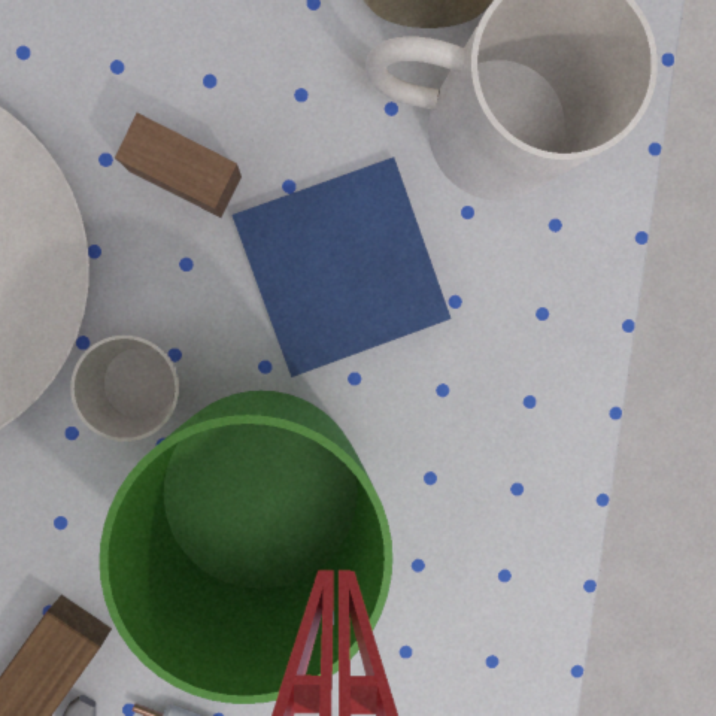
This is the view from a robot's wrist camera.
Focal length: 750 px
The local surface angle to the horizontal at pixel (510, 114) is 0°.
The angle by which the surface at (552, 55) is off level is 90°.
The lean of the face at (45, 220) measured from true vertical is 67°.
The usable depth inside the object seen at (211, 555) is 0.12 m.
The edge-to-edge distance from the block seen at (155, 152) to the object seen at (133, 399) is 0.07 m.
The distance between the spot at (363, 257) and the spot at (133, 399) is 0.14 m.
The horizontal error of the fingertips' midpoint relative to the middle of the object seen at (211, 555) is 0.05 m.
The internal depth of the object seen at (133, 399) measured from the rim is 0.04 m.
